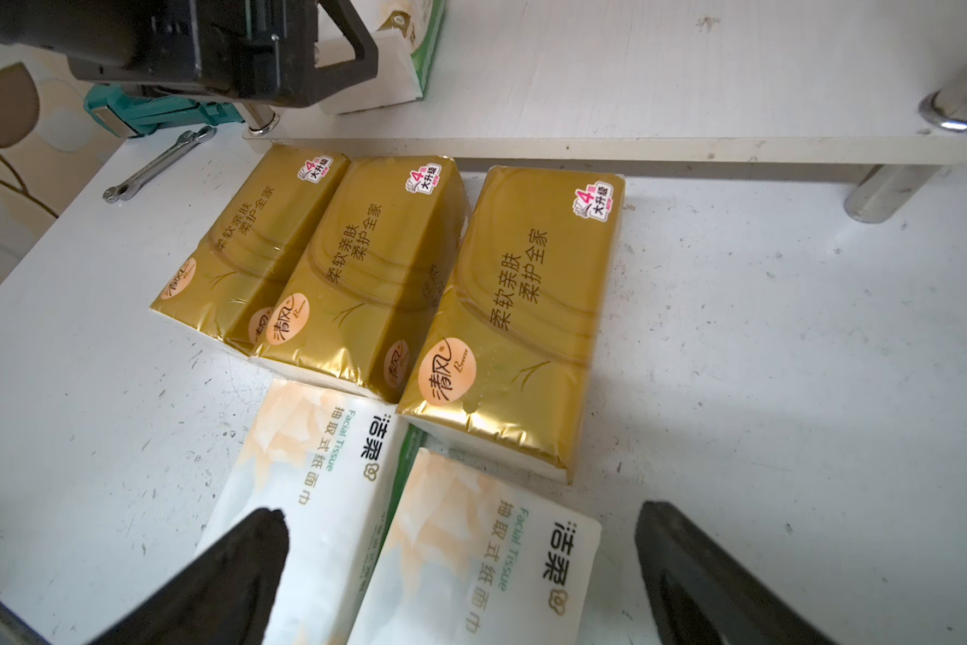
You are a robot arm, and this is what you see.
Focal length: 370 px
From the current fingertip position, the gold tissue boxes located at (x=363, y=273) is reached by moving 55 millimetres to the left, 14 millimetres up and 143 millimetres forward.
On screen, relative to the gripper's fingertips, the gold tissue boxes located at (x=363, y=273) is higher.
